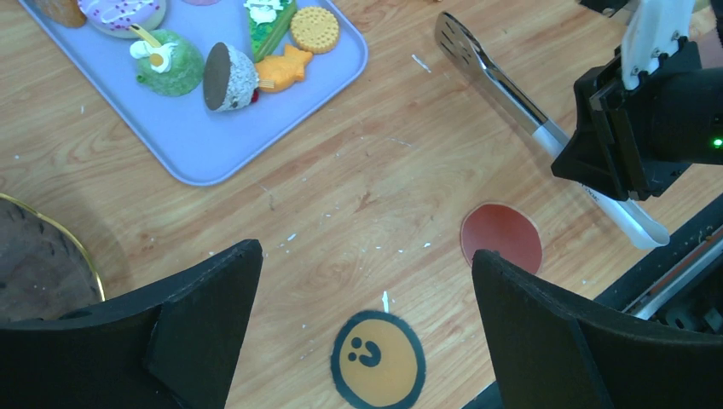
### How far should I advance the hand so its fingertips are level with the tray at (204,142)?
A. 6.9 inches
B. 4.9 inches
A

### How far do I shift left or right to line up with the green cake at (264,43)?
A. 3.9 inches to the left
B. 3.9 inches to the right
A

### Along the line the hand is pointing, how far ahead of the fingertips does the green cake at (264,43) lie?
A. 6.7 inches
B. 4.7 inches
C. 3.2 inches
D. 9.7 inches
D

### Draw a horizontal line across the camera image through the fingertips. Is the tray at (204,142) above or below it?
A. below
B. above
B

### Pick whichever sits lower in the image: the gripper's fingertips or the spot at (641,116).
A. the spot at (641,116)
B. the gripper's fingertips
B

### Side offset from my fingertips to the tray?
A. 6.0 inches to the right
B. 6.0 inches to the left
B

